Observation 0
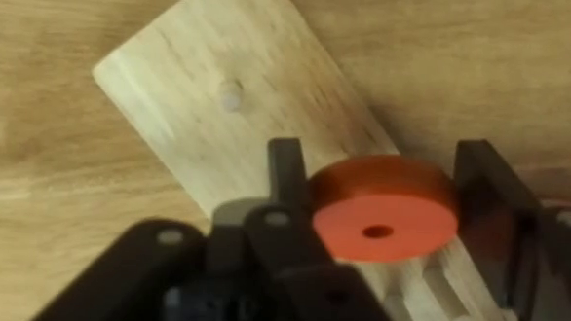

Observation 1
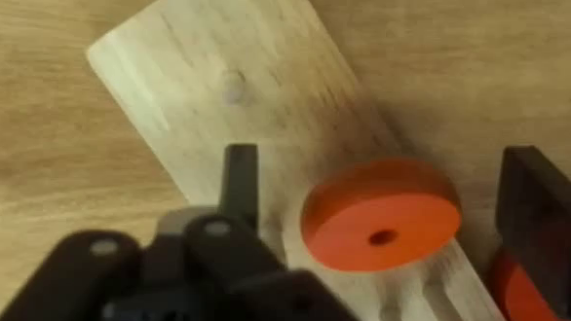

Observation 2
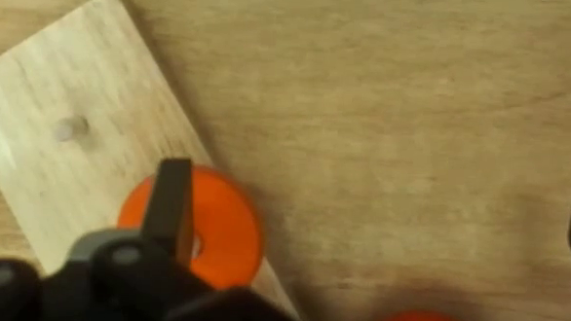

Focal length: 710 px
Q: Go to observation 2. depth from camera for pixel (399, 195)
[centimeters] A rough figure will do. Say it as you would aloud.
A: Twenty centimetres
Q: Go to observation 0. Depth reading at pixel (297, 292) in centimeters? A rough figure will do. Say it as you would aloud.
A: Ten centimetres
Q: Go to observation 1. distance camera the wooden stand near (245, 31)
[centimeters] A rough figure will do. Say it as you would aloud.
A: Seventeen centimetres
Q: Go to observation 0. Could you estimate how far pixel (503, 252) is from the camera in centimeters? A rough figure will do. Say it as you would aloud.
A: Fourteen centimetres
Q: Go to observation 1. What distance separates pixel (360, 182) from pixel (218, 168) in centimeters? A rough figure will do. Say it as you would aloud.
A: Four centimetres
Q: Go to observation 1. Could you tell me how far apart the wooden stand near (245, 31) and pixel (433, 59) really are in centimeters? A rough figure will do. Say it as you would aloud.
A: Five centimetres
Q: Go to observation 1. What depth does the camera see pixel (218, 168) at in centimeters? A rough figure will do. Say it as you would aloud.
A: Nineteen centimetres
